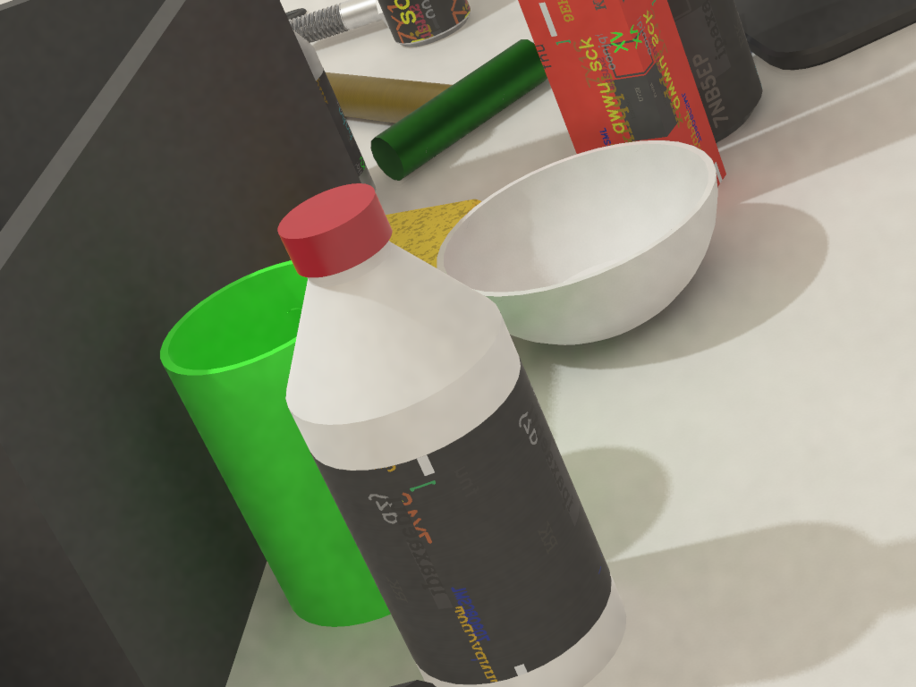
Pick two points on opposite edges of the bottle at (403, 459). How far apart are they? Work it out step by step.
Physical size ≈ 6.7 cm
Edge pixels: (330, 491), (538, 402)
Size in pixels = √((538 − 330)² + (491 − 402)²) = 226 px
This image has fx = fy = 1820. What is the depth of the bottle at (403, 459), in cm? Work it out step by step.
Depth = focal length × physical size / size in pixels = 1820 × 6.7 / 226 = 54.0 cm
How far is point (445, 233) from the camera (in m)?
0.804
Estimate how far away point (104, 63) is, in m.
0.896
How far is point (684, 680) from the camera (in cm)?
54.7
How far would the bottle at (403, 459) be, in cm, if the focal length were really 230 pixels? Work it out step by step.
Depth = focal length × physical size / size in pixels = 230 × 6.7 / 226 = 6.8 cm
